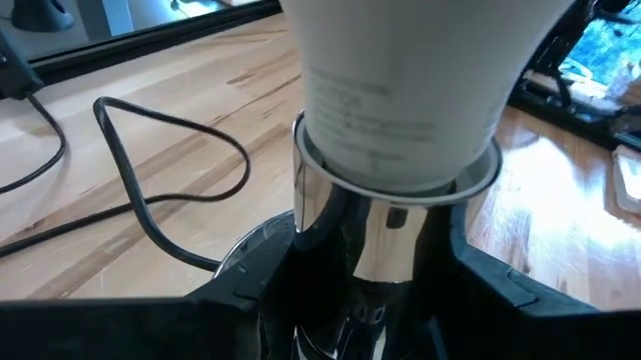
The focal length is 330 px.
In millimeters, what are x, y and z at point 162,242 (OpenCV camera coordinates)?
(-107, 39, 215)

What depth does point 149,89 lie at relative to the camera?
32.5 centimetres

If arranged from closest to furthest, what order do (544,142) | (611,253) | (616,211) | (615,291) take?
1. (615,291)
2. (611,253)
3. (616,211)
4. (544,142)

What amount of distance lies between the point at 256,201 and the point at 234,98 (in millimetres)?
144

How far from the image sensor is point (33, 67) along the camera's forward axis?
29.1cm

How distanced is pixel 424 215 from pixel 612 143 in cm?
52.1

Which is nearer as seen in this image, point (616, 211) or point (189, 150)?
point (189, 150)

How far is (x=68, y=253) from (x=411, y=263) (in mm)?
219

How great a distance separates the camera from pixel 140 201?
0.763 feet

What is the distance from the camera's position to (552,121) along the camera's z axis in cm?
45.6

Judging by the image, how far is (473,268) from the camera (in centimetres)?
7.2

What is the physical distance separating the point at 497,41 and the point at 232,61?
0.399 m

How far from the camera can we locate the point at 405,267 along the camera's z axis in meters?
0.069

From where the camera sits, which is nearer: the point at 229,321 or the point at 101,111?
the point at 229,321

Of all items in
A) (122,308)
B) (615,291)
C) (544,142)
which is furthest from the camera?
(544,142)

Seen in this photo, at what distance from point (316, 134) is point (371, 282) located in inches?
1.34

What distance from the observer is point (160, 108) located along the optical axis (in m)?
0.309

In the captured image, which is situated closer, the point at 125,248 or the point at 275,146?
the point at 125,248

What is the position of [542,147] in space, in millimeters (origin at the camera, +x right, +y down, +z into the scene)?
(278, -46, 408)

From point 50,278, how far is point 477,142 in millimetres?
233

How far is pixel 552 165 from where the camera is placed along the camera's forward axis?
1.257 feet

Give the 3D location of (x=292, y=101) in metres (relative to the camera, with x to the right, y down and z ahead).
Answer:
(-0.034, -0.092, 0.364)

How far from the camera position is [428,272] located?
7.2 centimetres
